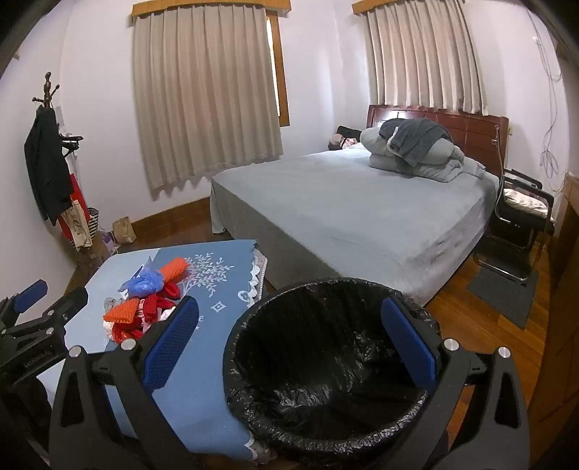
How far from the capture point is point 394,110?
2.096m

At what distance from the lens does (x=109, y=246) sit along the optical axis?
1666 millimetres

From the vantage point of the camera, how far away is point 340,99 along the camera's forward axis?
268.8 cm

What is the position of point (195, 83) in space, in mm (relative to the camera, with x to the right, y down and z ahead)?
(-959, -1540, 1673)

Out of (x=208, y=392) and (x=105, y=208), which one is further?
(x=105, y=208)

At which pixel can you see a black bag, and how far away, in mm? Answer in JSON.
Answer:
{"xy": [326, 365], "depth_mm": 394}

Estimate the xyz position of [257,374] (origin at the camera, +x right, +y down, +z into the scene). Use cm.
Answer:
(-5.8, 23.6, 32.7)

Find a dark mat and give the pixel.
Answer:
(503, 293)

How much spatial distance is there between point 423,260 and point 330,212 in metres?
0.402

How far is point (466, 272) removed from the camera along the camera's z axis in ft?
3.428

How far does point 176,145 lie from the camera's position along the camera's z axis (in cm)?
184.3

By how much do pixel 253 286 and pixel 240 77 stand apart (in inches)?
90.73

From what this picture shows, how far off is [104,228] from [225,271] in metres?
2.224

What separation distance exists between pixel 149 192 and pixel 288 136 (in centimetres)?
175.1

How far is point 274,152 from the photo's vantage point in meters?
2.411

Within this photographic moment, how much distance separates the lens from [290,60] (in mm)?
2112

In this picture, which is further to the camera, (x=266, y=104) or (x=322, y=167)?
(x=266, y=104)

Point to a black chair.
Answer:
(521, 224)

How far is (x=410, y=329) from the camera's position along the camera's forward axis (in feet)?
0.268

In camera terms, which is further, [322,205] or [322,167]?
[322,167]
